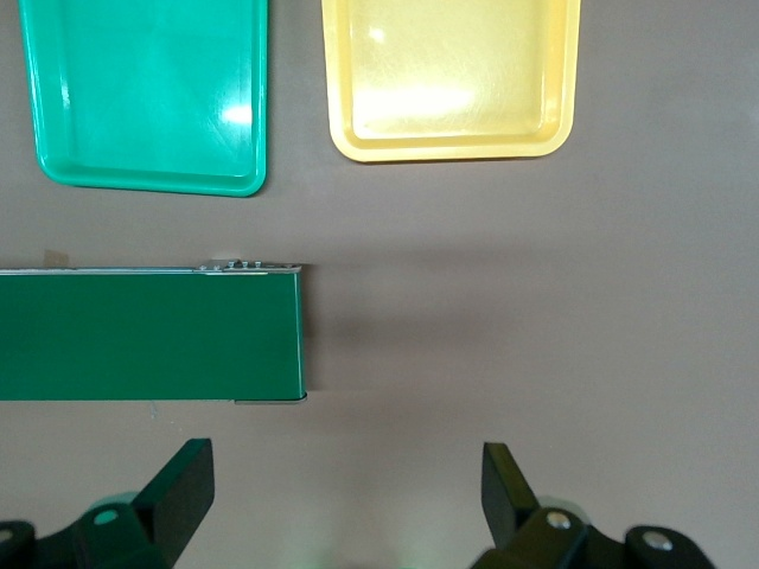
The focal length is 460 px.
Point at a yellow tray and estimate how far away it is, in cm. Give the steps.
Position in the image: (435, 80)
Edges: (327, 80), (574, 80)
Apparent size = 574 - 327 = 247 px
Real size ≈ 26.6 cm
Distance = focal length · real size / apparent size = 460 · 26.6 / 247 = 49.5 cm
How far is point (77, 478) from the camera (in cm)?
63.1
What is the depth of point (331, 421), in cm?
61.1
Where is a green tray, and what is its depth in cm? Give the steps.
Position in the image: (148, 88)
Edges: (30, 98), (266, 98)
Apparent size = 266 - 30 = 236 px
Real size ≈ 25.4 cm
Distance = focal length · real size / apparent size = 460 · 25.4 / 236 = 49.5 cm
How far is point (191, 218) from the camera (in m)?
0.545
